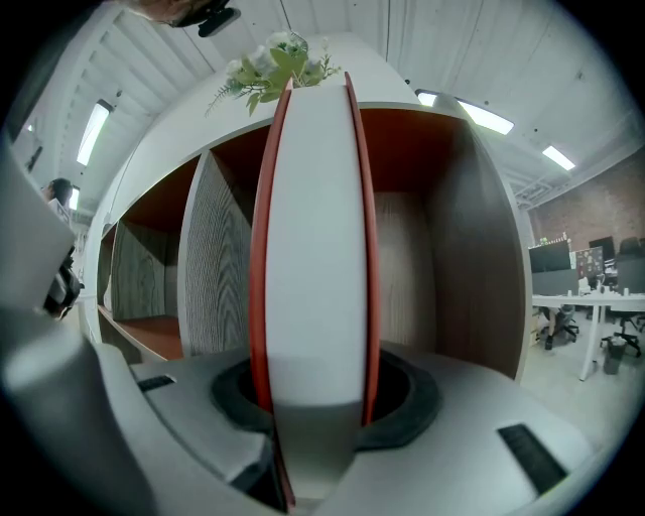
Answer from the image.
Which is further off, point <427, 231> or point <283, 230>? point <427, 231>
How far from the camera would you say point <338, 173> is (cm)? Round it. 6
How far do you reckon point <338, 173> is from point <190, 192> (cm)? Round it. 13
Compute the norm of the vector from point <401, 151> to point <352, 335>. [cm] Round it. 18
